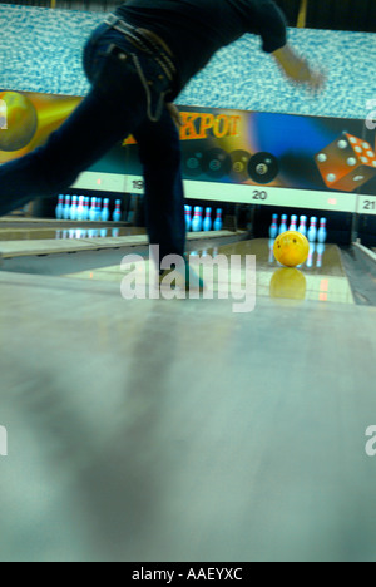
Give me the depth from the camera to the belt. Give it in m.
3.50

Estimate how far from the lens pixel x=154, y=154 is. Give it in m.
3.81

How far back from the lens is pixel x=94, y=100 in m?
3.47

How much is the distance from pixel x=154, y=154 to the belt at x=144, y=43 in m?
0.48

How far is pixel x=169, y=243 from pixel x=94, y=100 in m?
0.73

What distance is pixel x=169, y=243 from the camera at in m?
3.94

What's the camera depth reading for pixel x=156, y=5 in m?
3.52

